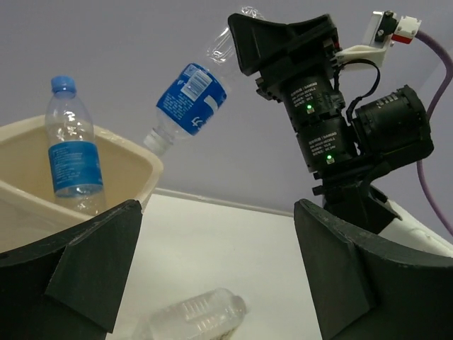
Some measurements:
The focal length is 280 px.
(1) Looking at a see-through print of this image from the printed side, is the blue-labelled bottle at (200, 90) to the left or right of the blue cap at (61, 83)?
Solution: Right
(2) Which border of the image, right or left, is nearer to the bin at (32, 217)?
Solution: Left
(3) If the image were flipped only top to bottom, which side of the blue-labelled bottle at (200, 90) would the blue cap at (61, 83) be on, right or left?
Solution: Left
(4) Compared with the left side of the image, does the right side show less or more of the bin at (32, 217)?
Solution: Less
